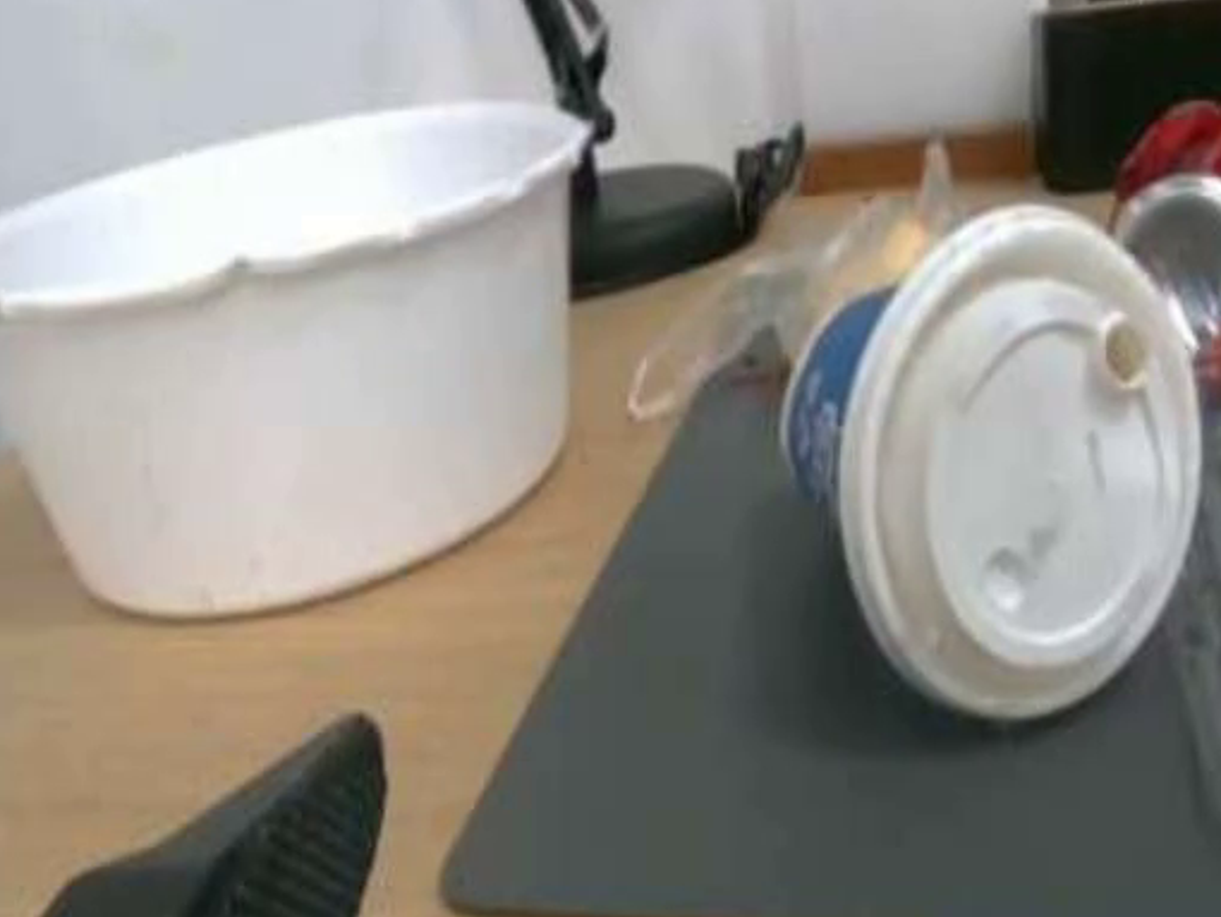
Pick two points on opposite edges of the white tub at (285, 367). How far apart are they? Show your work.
Real span ≈ 18.8 cm
Endpoints: (9, 436), (567, 297)
Span in the image = √((567 - 9)² + (436 - 297)²) = 575 px
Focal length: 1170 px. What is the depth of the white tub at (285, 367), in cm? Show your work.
Depth = focal length · real span / span in the image = 1170 · 18.8 / 575 = 38.3 cm
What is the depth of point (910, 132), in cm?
76.2
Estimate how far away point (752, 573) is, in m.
0.367
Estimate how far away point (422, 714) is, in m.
0.334
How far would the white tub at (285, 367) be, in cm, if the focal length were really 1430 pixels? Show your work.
Depth = focal length · real span / span in the image = 1430 · 18.8 / 575 = 46.8 cm
